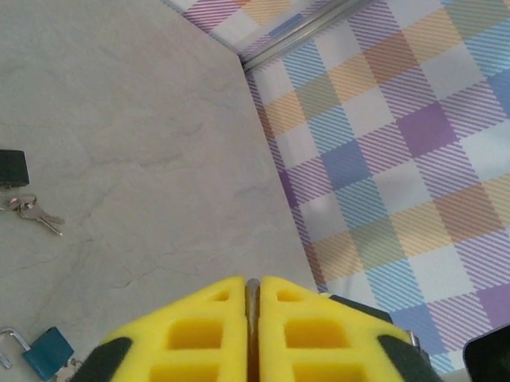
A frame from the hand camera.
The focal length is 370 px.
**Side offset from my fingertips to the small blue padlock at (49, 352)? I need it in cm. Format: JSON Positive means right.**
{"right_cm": -13.8}

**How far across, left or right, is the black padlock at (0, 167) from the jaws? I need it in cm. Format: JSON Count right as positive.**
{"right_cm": -18.8}

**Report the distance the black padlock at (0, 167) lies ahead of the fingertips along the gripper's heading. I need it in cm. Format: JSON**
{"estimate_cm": 17.4}

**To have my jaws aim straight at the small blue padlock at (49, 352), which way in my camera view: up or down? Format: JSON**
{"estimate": "down"}

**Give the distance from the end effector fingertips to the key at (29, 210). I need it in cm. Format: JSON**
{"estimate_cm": 25.9}

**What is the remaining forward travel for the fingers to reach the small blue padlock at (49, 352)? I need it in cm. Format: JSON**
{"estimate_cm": 9.8}

